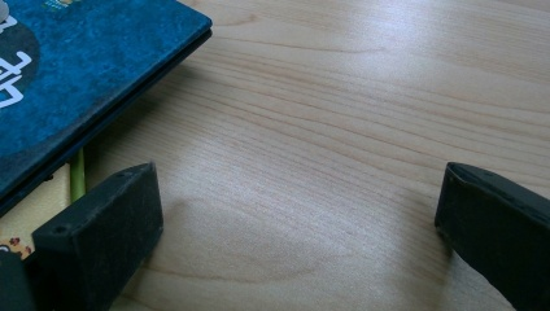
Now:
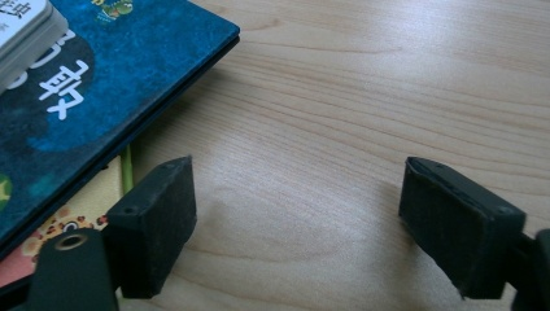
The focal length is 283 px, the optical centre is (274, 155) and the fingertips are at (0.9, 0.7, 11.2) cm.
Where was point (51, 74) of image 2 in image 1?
out of view
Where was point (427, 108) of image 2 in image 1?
[412, 110]
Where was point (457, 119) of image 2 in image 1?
[443, 123]
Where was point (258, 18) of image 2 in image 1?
[234, 13]
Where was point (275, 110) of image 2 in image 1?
[252, 112]
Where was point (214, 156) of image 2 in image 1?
[183, 162]
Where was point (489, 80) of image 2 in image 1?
[472, 83]
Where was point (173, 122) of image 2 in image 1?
[136, 124]
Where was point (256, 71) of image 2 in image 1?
[230, 70]
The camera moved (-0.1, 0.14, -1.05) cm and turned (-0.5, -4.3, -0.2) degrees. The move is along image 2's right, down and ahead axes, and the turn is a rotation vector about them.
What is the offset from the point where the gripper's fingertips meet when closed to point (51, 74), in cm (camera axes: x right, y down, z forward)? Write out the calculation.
Same point in image 1: out of view, so can't triangulate
Depth by eye ≈ 10.7 cm
Right of the camera = (x − centre x) × depth / focal length = (51 − 274) × 10.7 / 283 = -8.4 cm
Down from the camera = (y − centre y) × depth / focal length = (74 − 155) × 10.7 / 283 = -3.1 cm
Offset = (right, down, depth) − fingertips = (-8.4, -3.1, 10.7) − (0.9, 0.7, 11.2) = (-9.3, -3.8, -0.5) cm
Between the fingers? no
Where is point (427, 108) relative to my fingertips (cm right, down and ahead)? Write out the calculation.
Same point in image 1: (412, 110)
Lens distortion: small, but the point shifts too little to triangulate reliably
Depth by eye ≈ 12.2 cm
Right of the camera = (x − centre x) × depth / focal length = (427 − 274) × 12.2 / 283 = 6.6 cm
Down from the camera = (y − centre y) × depth / focal length = (108 − 155) × 12.2 / 283 = -2.0 cm
Offset = (right, down, depth) − fingertips = (6.6, -2.0, 12.2) − (0.9, 0.7, 11.2) = (5.7, -2.7, 1.0) cm
Between the fingers? no
